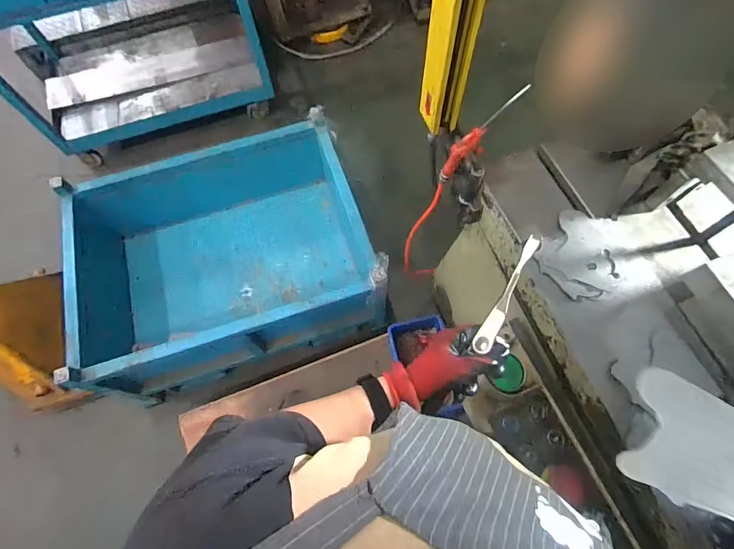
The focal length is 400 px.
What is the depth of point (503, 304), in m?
0.466
